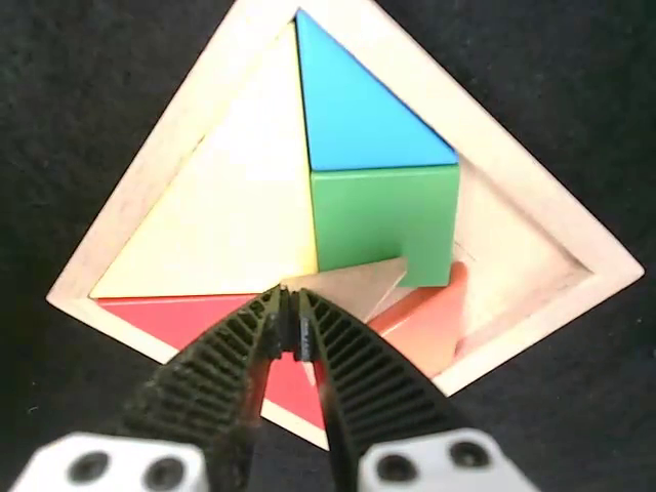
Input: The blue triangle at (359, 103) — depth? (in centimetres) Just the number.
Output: 10.8
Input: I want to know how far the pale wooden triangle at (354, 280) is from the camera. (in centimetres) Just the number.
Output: 12.7
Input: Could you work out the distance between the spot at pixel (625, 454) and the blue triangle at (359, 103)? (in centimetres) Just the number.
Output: 18.0
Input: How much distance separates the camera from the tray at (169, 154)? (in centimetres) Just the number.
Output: 11.8
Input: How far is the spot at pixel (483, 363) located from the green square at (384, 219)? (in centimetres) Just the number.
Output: 6.9
